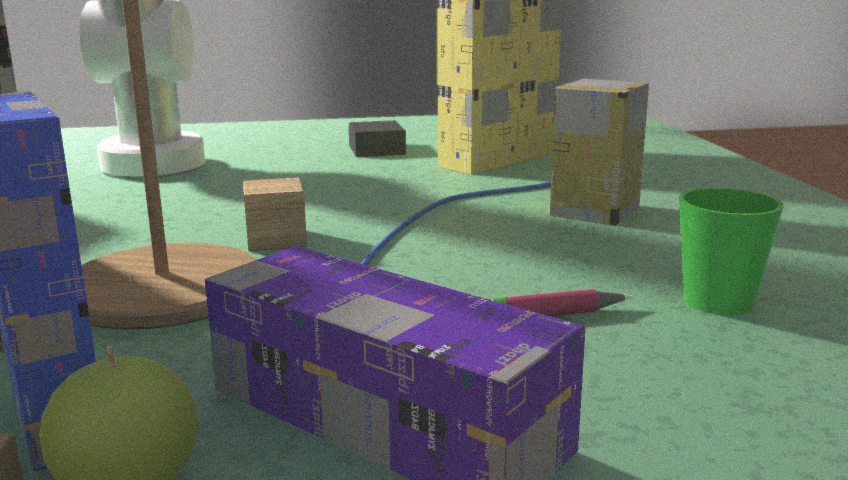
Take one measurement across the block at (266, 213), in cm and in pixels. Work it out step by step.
Real size ≈ 5.1 cm
Edges: (245, 215), (304, 212)
Size in pixels = √((304 − 245)² + (215 − 212)²) = 59 px
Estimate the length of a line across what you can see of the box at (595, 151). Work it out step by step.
Real size ≈ 9.1 cm
Edges: (553, 148), (642, 155)
Size in pixels = √((642 − 553)² + (155 − 148)²) = 89 px
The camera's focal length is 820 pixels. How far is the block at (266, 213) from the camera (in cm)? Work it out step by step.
Depth = focal length × real size / size in pixels = 820 × 5.1 / 59 = 70.9 cm
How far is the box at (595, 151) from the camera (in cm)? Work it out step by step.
Depth = focal length × real size / size in pixels = 820 × 9.1 / 89 = 83.8 cm
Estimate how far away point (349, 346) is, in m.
0.403
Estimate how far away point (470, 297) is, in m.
0.435
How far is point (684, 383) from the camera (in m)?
0.491
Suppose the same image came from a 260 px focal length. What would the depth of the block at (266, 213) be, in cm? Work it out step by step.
Depth = focal length × real size / size in pixels = 260 × 5.1 / 59 = 22.5 cm
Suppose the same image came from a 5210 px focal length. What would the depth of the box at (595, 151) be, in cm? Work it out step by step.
Depth = focal length × real size / size in pixels = 5210 × 9.1 / 89 = 532.7 cm
